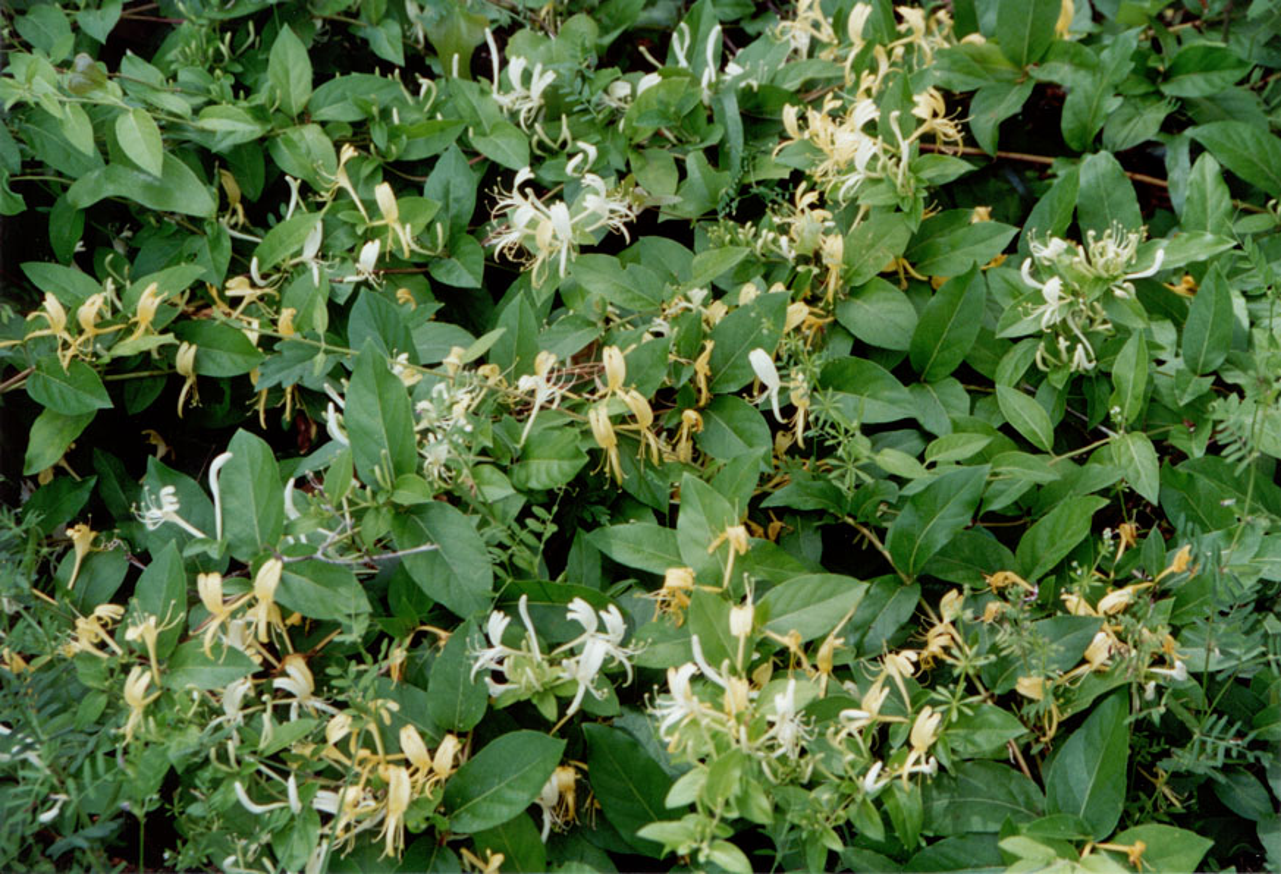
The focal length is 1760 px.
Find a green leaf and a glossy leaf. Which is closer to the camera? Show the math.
Green leaf: at (147, 188), depth ≈ 76.9 cm
Glossy leaf: at (501, 780), depth ≈ 62.8 cm
Comparison: 62.8 < 76.9
Closer to the camera: glossy leaf
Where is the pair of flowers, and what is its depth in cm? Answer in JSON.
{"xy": [556, 660], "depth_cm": 65.5}
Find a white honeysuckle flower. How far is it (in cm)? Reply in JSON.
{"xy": [555, 223], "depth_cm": 72.4}
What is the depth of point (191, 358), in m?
0.740
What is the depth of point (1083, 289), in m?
0.715
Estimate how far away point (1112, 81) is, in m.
0.786
